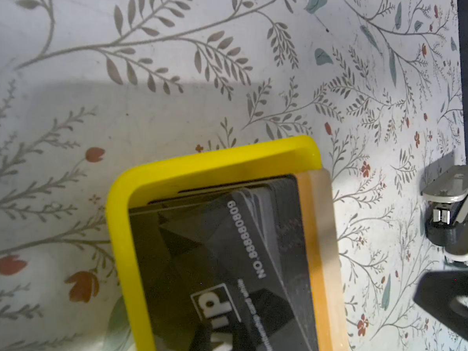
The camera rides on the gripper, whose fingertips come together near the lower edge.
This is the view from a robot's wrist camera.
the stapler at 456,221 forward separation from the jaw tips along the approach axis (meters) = 0.191
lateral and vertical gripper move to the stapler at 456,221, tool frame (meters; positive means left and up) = -0.273, -0.080
